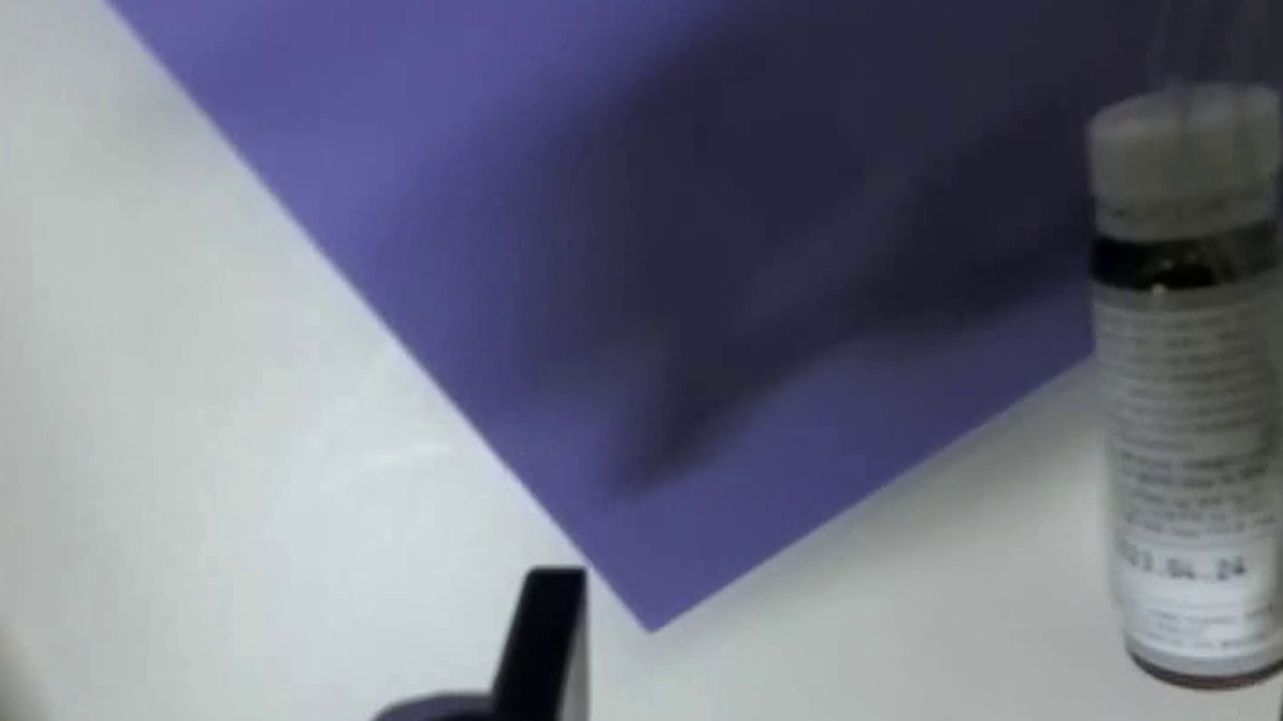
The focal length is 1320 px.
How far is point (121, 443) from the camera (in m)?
0.197
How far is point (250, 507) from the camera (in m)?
0.200
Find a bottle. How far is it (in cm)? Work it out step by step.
Pixel: (1199, 414)
Edge pixels: (1184, 85), (1211, 686)
Size in the image = √((1211 - 1184)² + (686 - 85)²) = 602 px
Physical size ≈ 8.1 cm
Distance from the camera = focal length · physical size / size in the image = 1320 · 8.1 / 602 = 17.8 cm
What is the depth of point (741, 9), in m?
0.172
